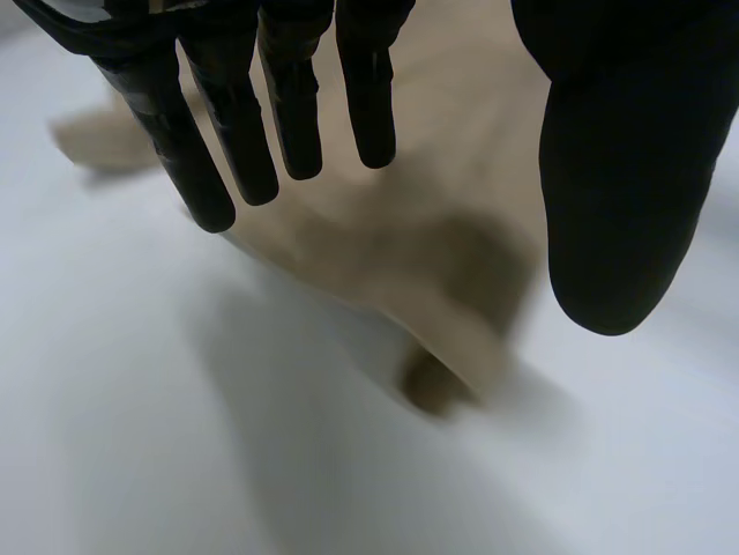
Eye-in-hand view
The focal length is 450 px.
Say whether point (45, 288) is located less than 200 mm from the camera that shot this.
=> no
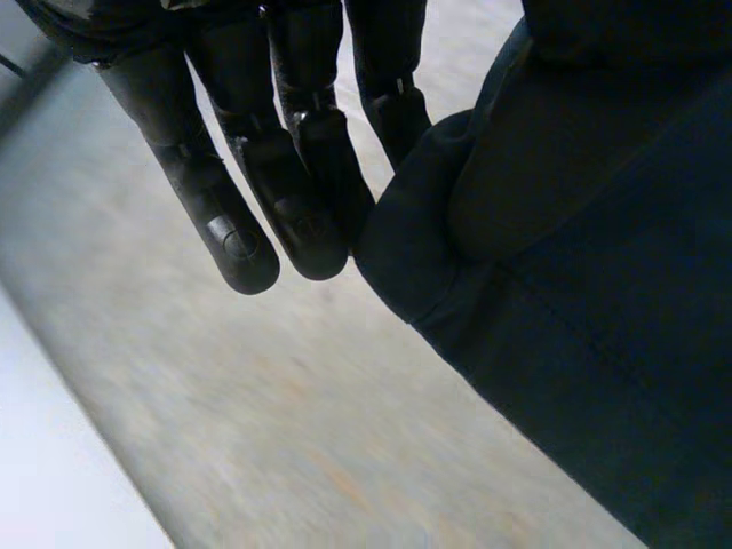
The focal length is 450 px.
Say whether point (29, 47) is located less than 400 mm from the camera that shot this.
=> no
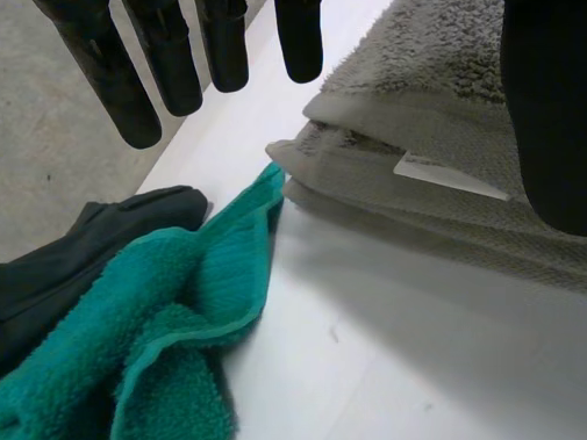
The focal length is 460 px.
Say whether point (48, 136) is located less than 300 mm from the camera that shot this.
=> no
